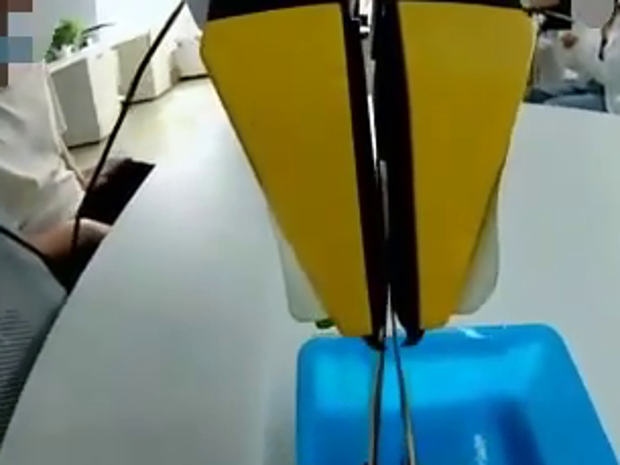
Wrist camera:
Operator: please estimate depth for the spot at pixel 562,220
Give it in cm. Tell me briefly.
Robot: Somewhere near 35.0 centimeters.
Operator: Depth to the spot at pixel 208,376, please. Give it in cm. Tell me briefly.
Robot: Somewhere near 23.7 centimeters.
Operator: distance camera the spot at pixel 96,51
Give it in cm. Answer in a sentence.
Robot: The camera is 280.4 centimeters from the spot at pixel 96,51.
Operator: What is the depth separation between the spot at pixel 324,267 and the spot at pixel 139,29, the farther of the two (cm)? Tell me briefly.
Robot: 362.5 centimeters more distance.
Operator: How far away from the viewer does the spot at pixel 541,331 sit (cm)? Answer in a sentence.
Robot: The spot at pixel 541,331 sits about 17.5 centimeters away.
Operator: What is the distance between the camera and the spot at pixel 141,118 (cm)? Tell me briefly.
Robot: Estimated at 335.2 centimeters.
